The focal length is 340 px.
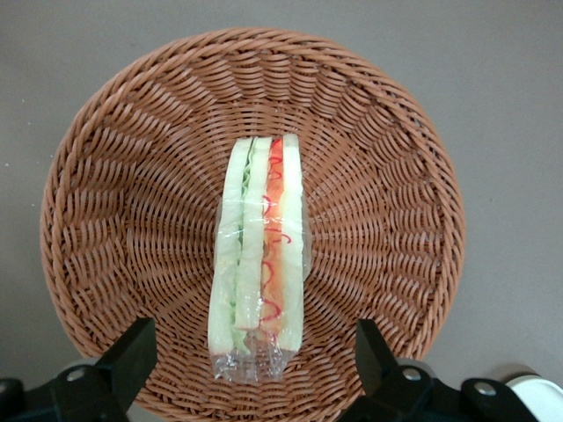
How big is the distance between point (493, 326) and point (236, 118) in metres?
0.295

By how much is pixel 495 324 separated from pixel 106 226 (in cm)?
35.0

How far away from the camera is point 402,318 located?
10.36 inches

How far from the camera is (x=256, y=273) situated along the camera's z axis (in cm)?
18.4

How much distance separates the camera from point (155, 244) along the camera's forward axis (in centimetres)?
27.7

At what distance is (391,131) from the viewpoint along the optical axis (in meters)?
0.240

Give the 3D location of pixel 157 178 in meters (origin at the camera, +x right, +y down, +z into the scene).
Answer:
(-0.100, -0.029, 0.269)

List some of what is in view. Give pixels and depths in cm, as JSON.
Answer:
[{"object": "sandwich", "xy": [260, 250], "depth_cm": 19.2}, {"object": "basket", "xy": [123, 192], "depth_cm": 26.9}]

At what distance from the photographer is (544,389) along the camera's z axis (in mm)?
324

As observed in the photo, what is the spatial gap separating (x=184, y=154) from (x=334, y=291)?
166 mm

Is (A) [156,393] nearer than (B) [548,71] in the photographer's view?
Yes

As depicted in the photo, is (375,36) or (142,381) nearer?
(142,381)

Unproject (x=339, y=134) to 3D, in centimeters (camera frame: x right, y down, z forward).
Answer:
(4.5, -6.4, 27.1)

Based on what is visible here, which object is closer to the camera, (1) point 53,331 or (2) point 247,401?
(2) point 247,401

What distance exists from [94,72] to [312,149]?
0.181 metres

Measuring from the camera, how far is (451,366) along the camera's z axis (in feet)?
1.042

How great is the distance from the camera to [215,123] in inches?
10.38

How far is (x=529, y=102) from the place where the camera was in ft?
0.931
